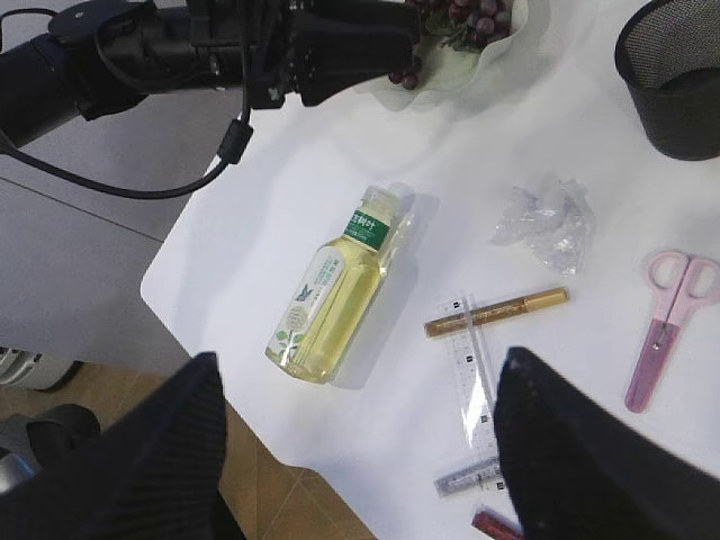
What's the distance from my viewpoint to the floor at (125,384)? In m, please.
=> 2.126 m
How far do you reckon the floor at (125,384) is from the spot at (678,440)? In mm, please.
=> 2109 mm
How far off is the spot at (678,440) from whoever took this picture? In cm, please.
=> 38.3 cm
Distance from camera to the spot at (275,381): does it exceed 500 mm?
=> yes
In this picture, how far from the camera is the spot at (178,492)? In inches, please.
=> 3.6 in
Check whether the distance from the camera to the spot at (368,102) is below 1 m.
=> yes
